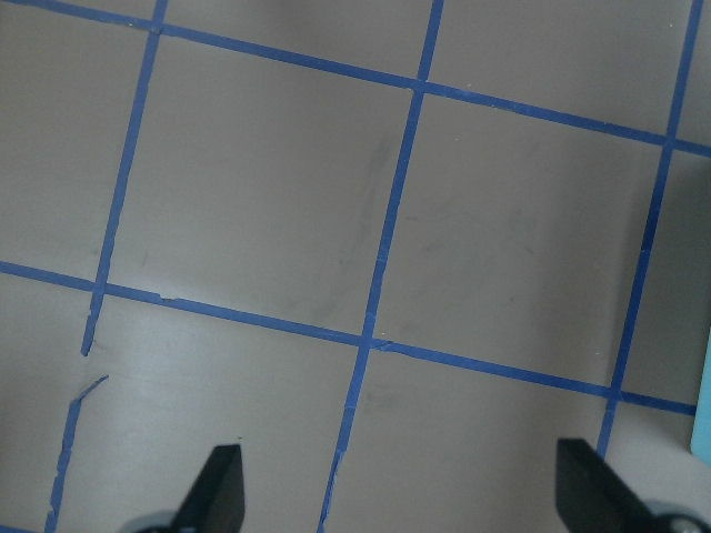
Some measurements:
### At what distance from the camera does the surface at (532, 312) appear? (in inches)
18.7 inches

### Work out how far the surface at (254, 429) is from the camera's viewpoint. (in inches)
18.5 inches

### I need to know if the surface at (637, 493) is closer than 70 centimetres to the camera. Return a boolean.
true

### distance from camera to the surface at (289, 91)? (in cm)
46.3 centimetres

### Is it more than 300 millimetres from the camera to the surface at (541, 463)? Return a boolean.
true

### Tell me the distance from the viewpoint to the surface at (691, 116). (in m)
0.472 metres

